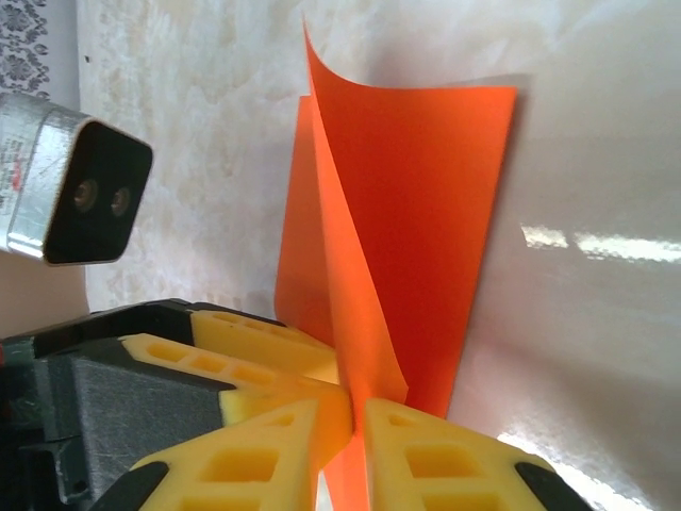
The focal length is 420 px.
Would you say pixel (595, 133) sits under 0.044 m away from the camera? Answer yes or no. No
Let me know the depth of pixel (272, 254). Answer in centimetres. Close to 19.0 cm.
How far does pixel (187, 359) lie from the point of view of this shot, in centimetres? Roughly 10.7 cm.
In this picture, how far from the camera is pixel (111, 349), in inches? I'd say 4.0 in.
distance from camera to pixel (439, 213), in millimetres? Maybe 115 mm.
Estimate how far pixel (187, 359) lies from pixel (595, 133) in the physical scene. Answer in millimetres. The distance is about 108 mm.
